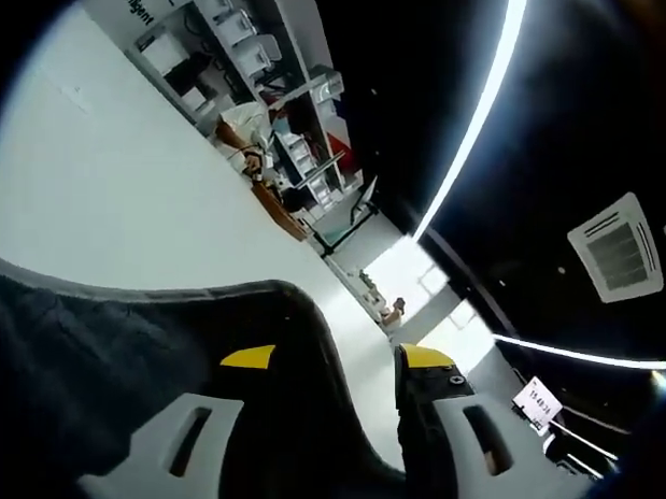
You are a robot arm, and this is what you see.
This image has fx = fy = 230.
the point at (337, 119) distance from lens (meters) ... 3.52
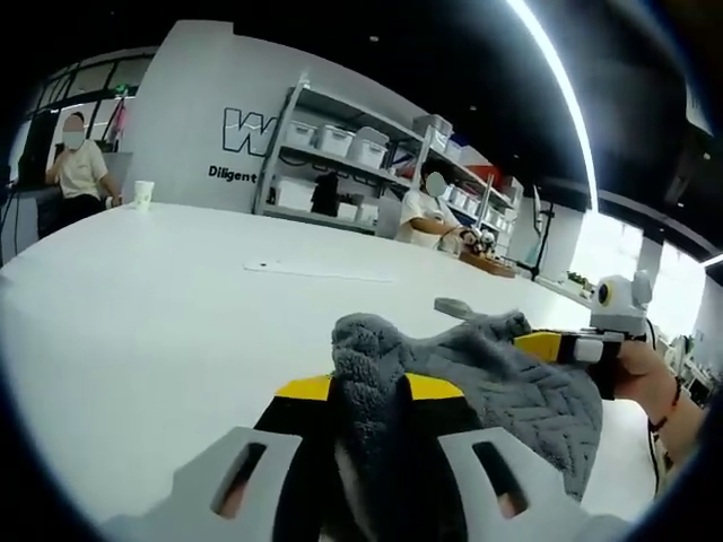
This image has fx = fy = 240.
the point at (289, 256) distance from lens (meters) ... 0.43
